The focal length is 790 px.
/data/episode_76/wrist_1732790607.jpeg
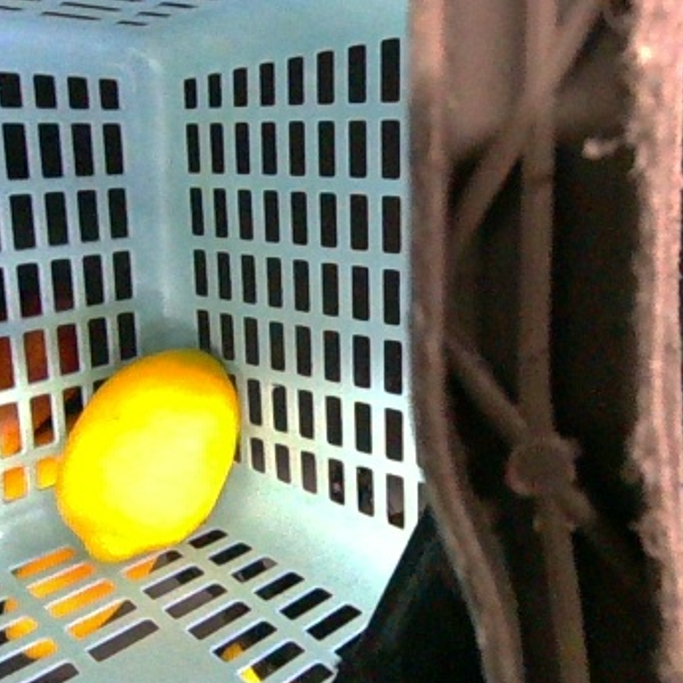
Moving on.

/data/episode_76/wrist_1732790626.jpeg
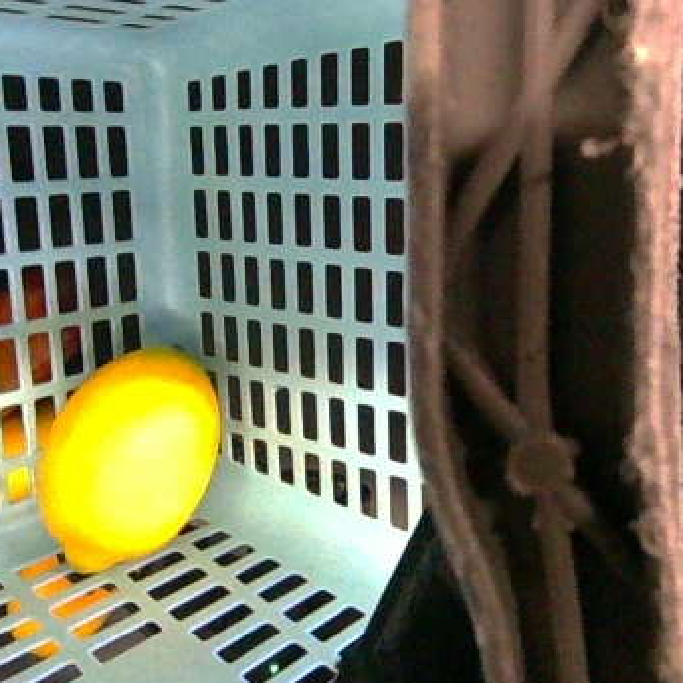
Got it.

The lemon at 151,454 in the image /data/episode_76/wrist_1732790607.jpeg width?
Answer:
6.2 cm
